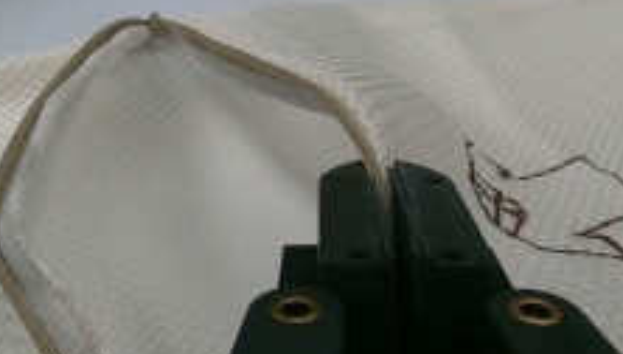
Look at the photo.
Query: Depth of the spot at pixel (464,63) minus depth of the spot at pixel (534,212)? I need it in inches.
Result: ~2.3 in.
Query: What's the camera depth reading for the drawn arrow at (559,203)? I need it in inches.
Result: ~8.0 in.
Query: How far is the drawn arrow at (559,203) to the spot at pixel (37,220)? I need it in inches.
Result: ~6.6 in.
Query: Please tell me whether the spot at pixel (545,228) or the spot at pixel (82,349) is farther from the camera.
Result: The spot at pixel (545,228).
